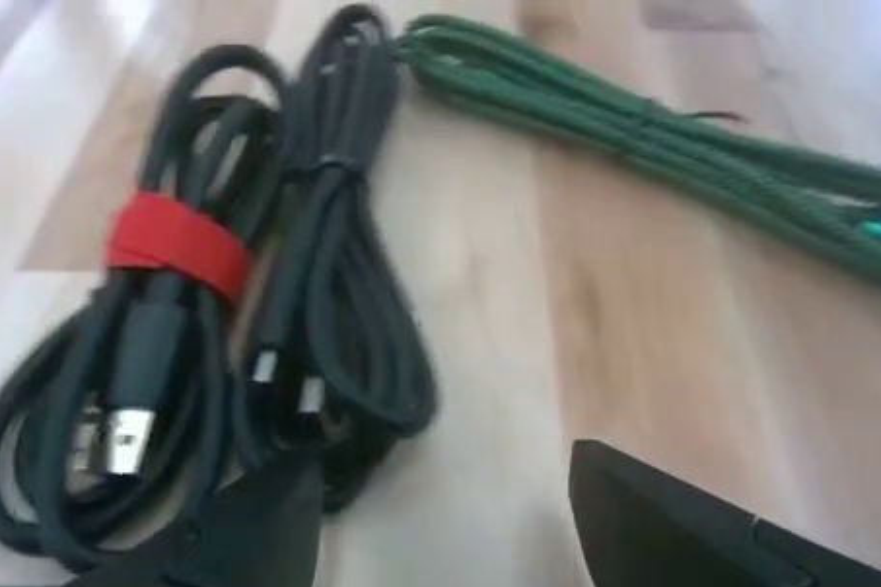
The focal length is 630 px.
**Please estimate how far the red strap lies ahead of the gripper tips along its pointing axis.
(A) 0.03 m
(B) 0.06 m**
A

**Determine the left-right offset of the red strap from the fingertips.
(A) right: 0.06 m
(B) left: 0.06 m**
B

